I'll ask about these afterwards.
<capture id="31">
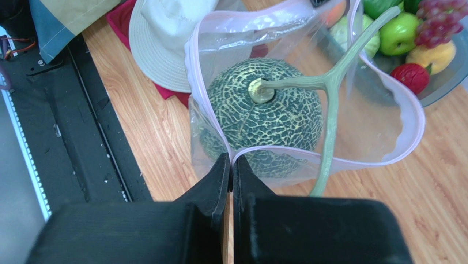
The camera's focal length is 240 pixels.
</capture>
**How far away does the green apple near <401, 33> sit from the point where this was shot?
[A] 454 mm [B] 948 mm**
[A] 454 mm

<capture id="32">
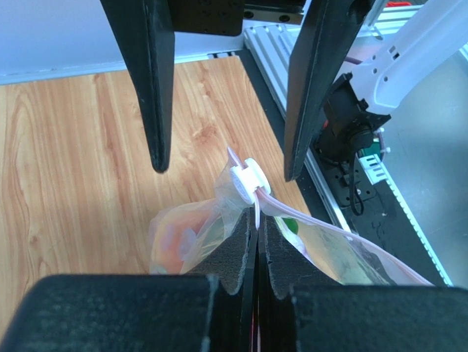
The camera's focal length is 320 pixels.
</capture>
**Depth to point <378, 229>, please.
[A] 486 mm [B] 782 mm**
[A] 486 mm

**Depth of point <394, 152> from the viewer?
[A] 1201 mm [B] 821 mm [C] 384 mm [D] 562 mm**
[D] 562 mm

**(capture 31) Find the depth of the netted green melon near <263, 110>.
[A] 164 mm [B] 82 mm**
[A] 164 mm

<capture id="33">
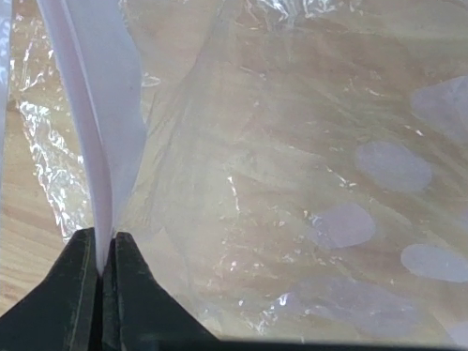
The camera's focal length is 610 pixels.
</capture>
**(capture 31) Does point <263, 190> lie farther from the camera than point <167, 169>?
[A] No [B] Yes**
[A] No

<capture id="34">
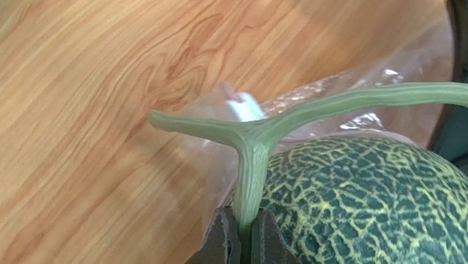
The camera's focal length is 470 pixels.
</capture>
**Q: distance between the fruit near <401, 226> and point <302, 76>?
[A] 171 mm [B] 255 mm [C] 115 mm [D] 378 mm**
[A] 171 mm

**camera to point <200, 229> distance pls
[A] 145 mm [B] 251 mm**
[B] 251 mm

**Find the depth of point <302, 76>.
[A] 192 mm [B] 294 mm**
[B] 294 mm

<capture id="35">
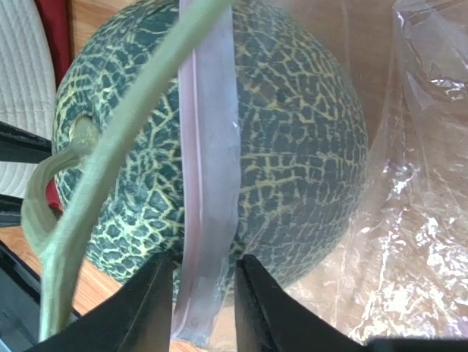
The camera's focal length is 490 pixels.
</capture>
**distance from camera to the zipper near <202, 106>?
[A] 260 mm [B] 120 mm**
[B] 120 mm

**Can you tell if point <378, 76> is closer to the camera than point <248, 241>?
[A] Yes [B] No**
[B] No

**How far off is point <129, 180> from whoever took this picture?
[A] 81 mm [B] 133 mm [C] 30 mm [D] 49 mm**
[B] 133 mm

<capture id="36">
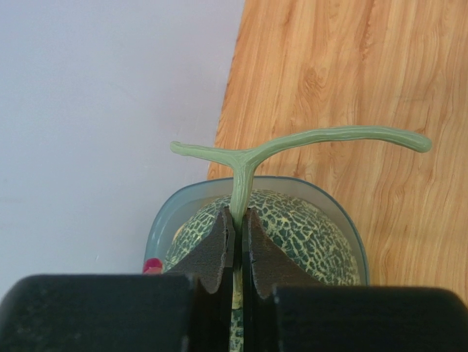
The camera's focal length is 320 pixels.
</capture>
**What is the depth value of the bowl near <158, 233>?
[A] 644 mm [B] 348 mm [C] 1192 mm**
[B] 348 mm

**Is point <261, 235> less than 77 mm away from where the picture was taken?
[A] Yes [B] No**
[B] No

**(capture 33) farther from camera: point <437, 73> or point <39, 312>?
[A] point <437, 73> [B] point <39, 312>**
[A] point <437, 73>

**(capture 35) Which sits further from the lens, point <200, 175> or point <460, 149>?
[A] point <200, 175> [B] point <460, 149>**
[B] point <460, 149>

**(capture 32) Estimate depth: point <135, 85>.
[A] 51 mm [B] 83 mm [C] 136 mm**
[C] 136 mm

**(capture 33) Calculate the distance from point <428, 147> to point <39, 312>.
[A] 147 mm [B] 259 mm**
[B] 259 mm

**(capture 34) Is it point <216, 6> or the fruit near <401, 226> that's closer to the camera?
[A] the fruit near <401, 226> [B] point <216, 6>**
[A] the fruit near <401, 226>

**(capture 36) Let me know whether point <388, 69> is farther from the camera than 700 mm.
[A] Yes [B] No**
[B] No

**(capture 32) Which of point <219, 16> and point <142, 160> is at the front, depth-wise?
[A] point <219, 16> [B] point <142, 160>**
[A] point <219, 16>

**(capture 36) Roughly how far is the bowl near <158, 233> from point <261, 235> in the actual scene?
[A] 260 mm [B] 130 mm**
[A] 260 mm

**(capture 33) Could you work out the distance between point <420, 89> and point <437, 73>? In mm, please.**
10 mm

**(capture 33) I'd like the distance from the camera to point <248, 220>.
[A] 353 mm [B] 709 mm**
[A] 353 mm

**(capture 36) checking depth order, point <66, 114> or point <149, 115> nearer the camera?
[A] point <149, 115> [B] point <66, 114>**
[B] point <66, 114>

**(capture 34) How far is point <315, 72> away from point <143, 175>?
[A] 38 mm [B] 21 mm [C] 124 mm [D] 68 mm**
[C] 124 mm

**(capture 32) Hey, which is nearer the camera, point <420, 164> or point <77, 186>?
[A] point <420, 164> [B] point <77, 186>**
[B] point <77, 186>

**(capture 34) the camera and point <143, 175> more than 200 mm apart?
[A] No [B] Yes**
[B] Yes

